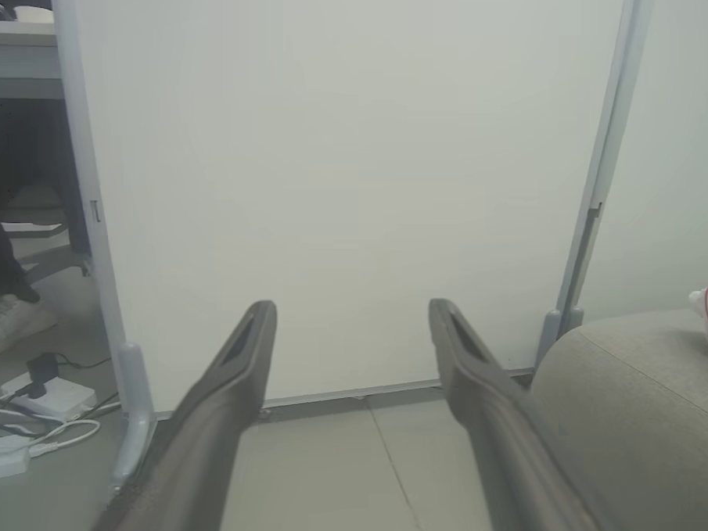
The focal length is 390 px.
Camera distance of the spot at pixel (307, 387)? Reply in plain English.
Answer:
The distance from the camera to the spot at pixel (307, 387) is 80.4 centimeters.
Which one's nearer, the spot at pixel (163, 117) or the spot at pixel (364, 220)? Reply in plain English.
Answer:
Depth-wise, of the spot at pixel (163, 117) and the spot at pixel (364, 220), the nearer is the spot at pixel (163, 117).
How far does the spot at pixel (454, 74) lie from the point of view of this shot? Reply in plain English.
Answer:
Looking through the camera, the spot at pixel (454, 74) is about 64.6 centimeters away.
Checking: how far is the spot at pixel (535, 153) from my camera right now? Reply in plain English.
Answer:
The spot at pixel (535, 153) sits 74.7 centimeters from the camera.
